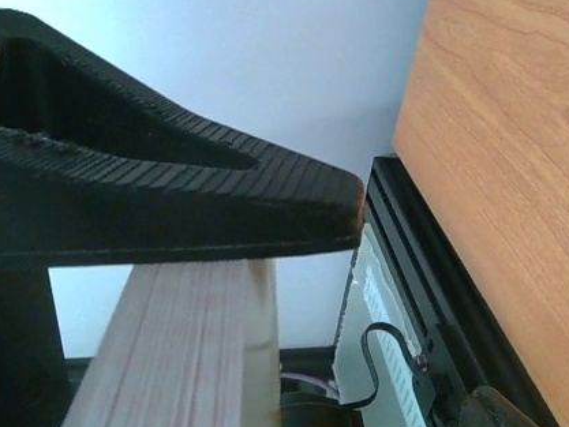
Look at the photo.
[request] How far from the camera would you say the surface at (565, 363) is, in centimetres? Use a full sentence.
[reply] The distance from the camera to the surface at (565, 363) is 23.3 centimetres.
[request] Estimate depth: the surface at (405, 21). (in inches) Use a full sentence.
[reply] Looking through the camera, the surface at (405, 21) is about 17.8 inches away.
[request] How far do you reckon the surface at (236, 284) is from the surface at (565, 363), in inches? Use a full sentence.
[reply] The vector from the surface at (236, 284) to the surface at (565, 363) has a length of 8.9 inches.
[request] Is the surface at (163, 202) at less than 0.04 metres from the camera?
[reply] no
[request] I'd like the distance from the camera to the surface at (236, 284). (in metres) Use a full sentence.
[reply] The camera is separated from the surface at (236, 284) by 0.062 metres.
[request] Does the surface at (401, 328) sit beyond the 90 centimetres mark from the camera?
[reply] no
